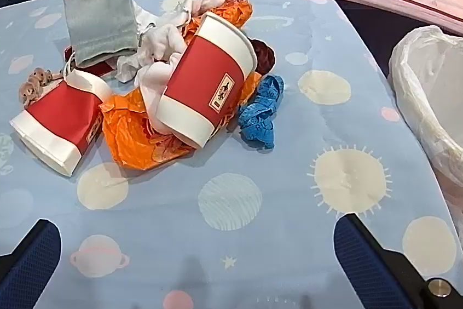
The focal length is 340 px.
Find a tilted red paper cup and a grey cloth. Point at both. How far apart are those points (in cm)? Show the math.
Tilted red paper cup: at (207, 78), depth ≈ 23.7 cm
Grey cloth: at (100, 22), depth ≈ 33.8 cm
Difference in the image plane ≈ 13.2 cm
Depth difference = 33.8 - 23.7 = 10.1 cm
Total distance = √(difference in the image plane² + depth difference²) = √(13.2² + 10.1²) = 16.6 cm
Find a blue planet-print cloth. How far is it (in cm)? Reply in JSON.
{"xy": [232, 196], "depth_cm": 24.3}
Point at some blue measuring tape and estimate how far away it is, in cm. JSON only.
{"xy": [261, 106], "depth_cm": 27.6}
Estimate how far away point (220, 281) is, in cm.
19.9
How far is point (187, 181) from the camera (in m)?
0.26
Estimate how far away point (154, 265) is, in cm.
21.0
